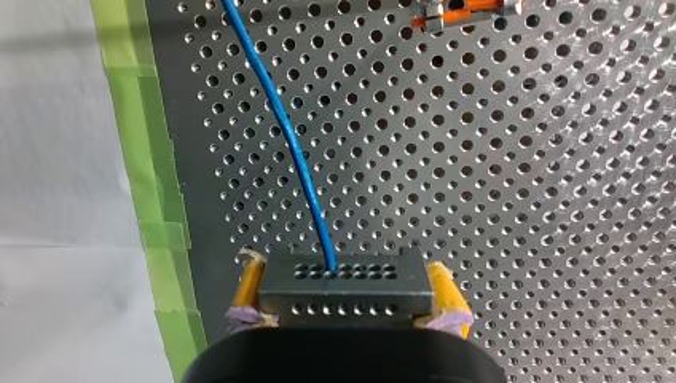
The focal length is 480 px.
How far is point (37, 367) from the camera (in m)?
0.505
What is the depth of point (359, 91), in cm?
34.0
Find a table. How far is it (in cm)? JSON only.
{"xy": [518, 200], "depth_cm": 36.0}
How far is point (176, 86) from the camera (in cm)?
35.5
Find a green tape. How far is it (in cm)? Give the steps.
Pixel: (149, 176)
Opposite edges: (131, 192), (177, 182)
Apparent size = √((177 - 131)² + (192 - 182)²) = 47 px
True size ≈ 4.1 cm
Distance from the camera = focal length · true size / apparent size = 480 · 4.1 / 47 = 41.9 cm
